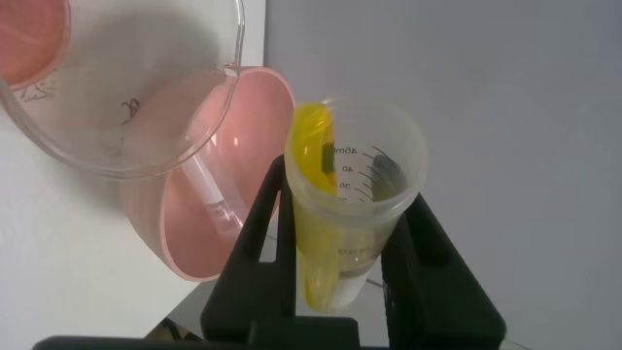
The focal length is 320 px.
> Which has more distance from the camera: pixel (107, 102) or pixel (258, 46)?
Pixel (258, 46)
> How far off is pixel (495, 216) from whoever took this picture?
0.288 m
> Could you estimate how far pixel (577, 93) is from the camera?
0.226 m
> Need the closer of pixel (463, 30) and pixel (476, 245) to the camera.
Pixel (463, 30)
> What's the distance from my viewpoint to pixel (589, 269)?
0.272 m
